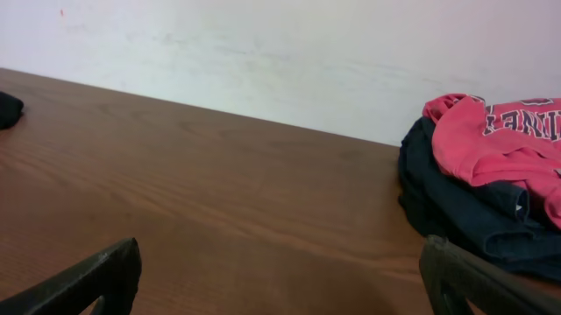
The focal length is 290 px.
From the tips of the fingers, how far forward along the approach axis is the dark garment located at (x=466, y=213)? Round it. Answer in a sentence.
The along-axis distance from the fingertips to the dark garment located at (x=466, y=213) works out to 0.18m.
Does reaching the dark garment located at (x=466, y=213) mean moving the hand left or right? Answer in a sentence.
With the gripper as reference, the dark garment located at (x=466, y=213) sits to the right.
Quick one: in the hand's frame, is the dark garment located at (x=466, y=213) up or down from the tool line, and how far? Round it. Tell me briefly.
The gripper should go 0.11m down.
